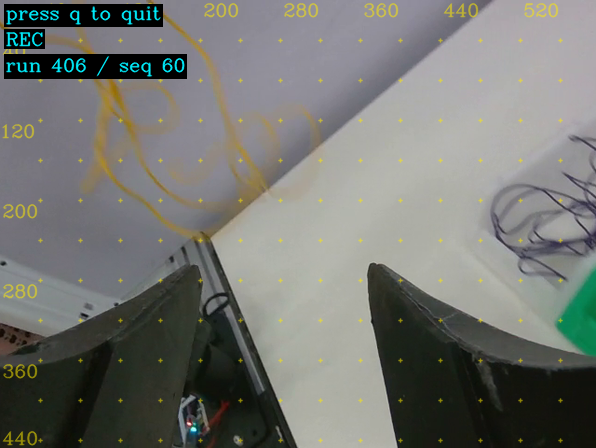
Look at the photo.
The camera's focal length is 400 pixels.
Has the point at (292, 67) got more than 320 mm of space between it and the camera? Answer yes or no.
Yes

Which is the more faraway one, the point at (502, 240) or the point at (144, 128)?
The point at (144, 128)

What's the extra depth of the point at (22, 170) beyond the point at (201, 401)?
About 83 mm

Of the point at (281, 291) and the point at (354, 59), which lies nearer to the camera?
The point at (281, 291)

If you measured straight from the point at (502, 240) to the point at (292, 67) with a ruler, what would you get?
About 441 mm

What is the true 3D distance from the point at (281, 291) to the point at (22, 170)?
About 425 mm

